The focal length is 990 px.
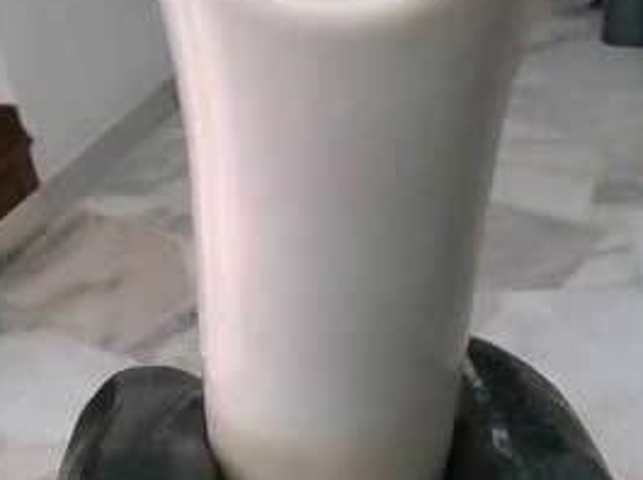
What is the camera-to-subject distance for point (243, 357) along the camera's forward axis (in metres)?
0.073

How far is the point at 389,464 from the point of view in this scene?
7.6 cm

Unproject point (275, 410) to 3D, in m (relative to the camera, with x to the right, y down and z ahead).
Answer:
(-0.004, 0.013, 0.072)

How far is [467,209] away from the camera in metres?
0.070

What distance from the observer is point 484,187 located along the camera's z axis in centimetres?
7.1

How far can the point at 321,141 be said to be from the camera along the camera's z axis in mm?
64

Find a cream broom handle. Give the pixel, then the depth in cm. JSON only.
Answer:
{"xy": [326, 255], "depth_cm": 6.7}

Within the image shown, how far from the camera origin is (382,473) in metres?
0.076

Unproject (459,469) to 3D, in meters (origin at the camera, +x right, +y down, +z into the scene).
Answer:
(0.012, 0.020, 0.083)

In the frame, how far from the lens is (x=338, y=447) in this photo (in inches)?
2.88

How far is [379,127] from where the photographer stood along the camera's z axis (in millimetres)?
63
